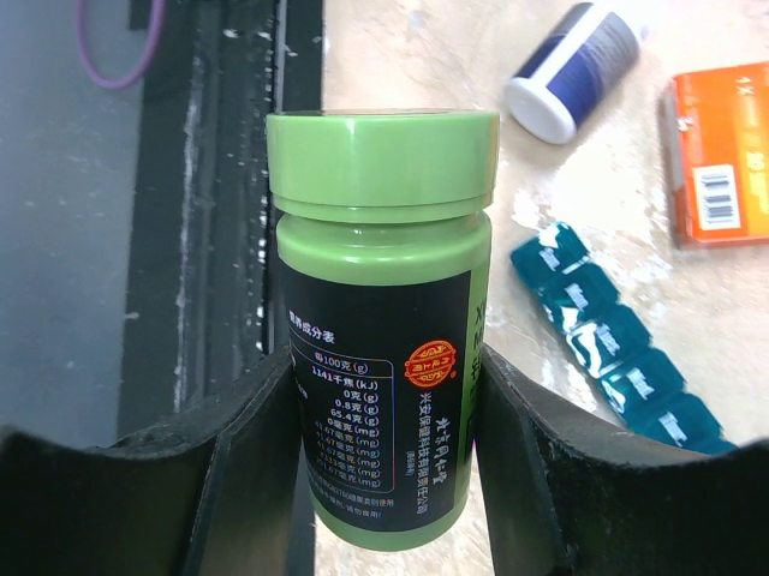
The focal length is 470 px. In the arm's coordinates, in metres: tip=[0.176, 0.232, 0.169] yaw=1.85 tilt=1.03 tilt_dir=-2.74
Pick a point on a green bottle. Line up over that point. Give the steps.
Green bottle: at (379, 348)
Spot straight below the gripper: (389, 352)
Error right in the image ≈ 0.009 m, after correcting for the viewing angle (in raw pixels, the point is left of the landing spot)
Error up in the image ≈ -0.001 m
Image right, in the arm's axes = (cos(yaw), sin(yaw)) = (cos(1.85), sin(1.85)) = (-0.276, 0.961)
Image up, in the arm's axes = (-sin(yaw), cos(yaw)) = (-0.961, -0.276)
Move = error right × image right + error up × image up = 0.009 × (-0.276, 0.961) + (-0.001) × (-0.961, -0.276) = (-0.002, 0.009) m
Target = tip + move = (0.176, 0.232) + (-0.002, 0.009) = (0.174, 0.241) m
Length of the move = √((-0.002)² + 0.009²) = 0.009 m
Lined up already (within 0.02 m)? 0.009 < 0.02, so yes
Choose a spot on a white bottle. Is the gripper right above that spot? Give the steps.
White bottle: at (572, 72)
Spot straight below the gripper: (389, 352)
Error right in the image ≈ 0.080 m
Error up in the image ≈ 0.154 m
Image right, in the arm's axes = (cos(yaw), sin(yaw)) = (cos(1.85), sin(1.85)) = (-0.276, 0.961)
Image up, in the arm's axes = (-sin(yaw), cos(yaw)) = (-0.961, -0.276)
Move = error right × image right + error up × image up = 0.080 × (-0.276, 0.961) + 0.154 × (-0.961, -0.276) = (-0.170, 0.034) m
Target = tip + move = (0.176, 0.232) + (-0.170, 0.034) = (0.006, 0.266) m
Length of the move = √((-0.170)² + 0.034²) = 0.173 m
Lined up (within 0.02 m)? 0.173 ≥ 0.02, so no
